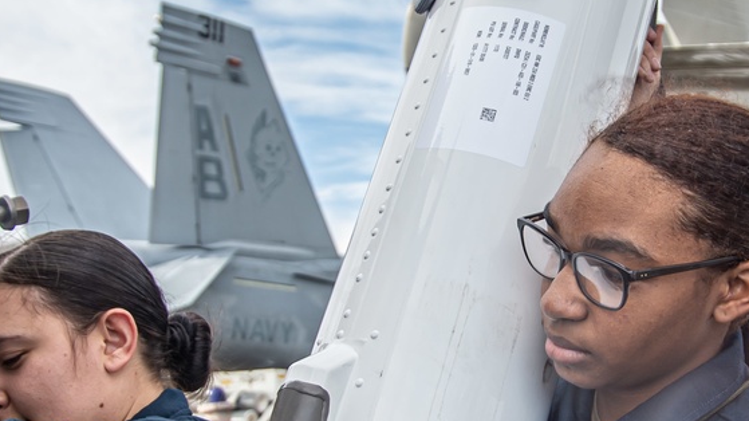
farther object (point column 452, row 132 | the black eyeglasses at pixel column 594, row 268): Point column 452, row 132
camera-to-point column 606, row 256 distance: 36in
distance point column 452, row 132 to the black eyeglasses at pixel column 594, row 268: 11in
